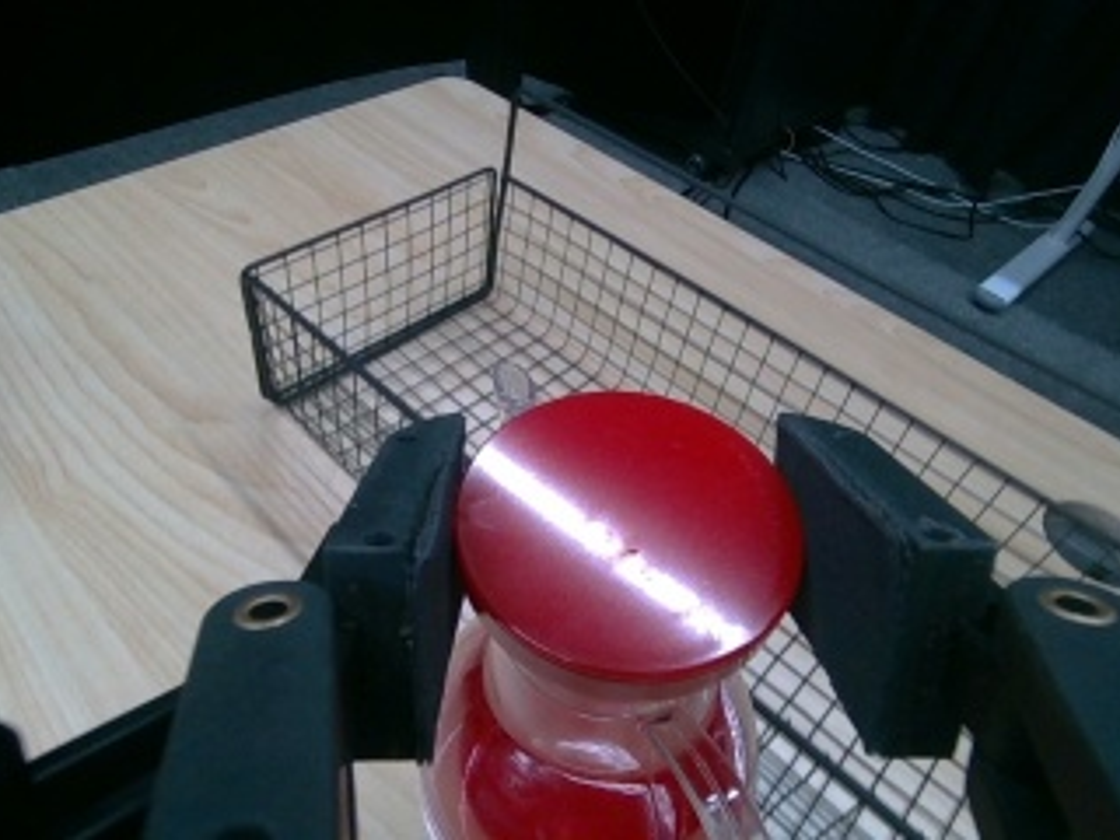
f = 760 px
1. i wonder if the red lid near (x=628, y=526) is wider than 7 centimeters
No
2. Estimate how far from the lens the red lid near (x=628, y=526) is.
3.2 inches
